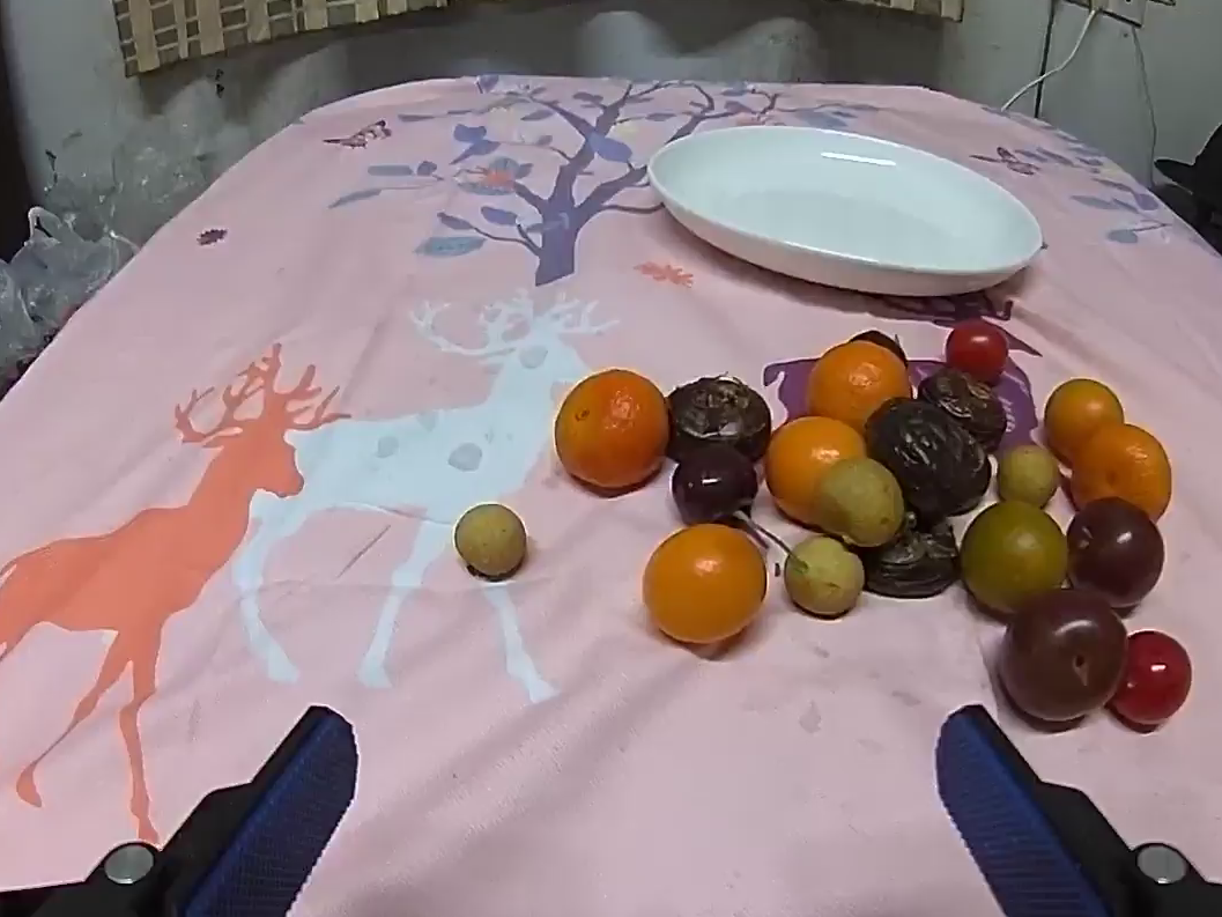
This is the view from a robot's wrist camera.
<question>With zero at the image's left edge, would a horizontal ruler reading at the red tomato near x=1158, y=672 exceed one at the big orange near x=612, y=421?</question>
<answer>yes</answer>
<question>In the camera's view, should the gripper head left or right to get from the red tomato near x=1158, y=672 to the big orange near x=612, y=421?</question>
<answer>left</answer>
